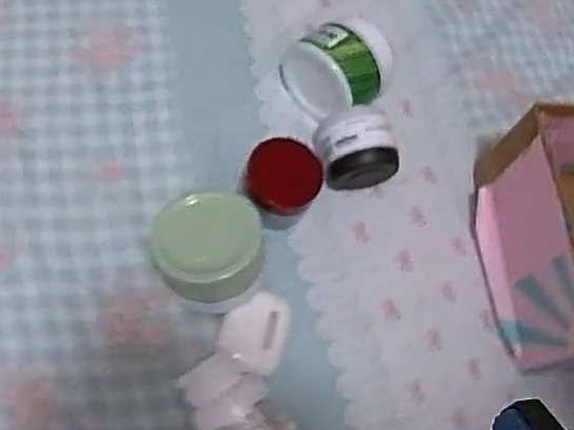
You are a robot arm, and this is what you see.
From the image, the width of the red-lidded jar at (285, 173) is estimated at 0.054 metres.
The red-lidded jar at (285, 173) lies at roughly 0.424 metres from the camera.
